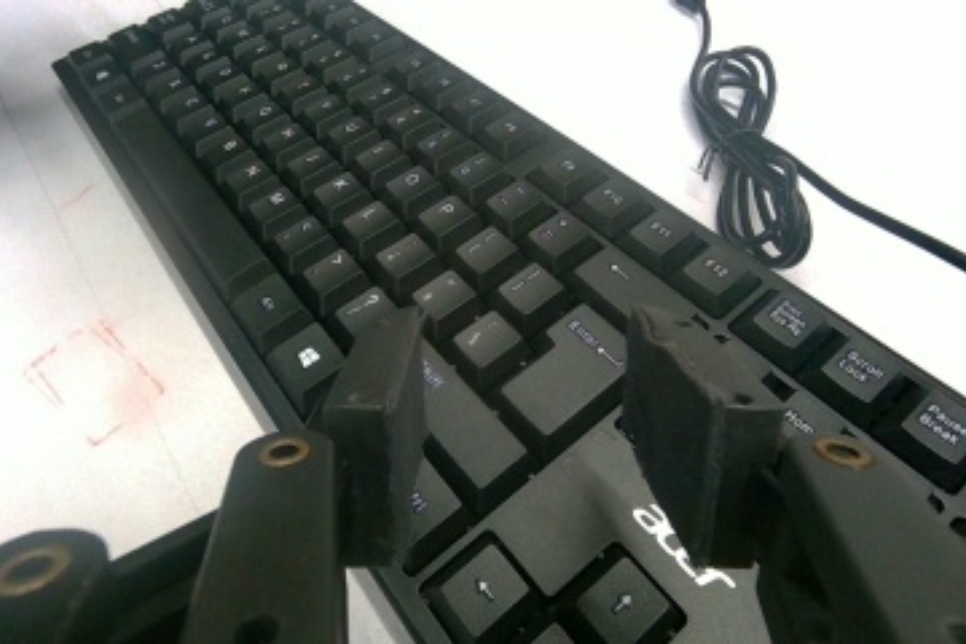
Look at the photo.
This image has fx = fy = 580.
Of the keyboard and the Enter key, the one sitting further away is the keyboard.
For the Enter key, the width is 20 mm.
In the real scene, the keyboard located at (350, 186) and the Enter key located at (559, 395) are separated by 99 mm, point to point.
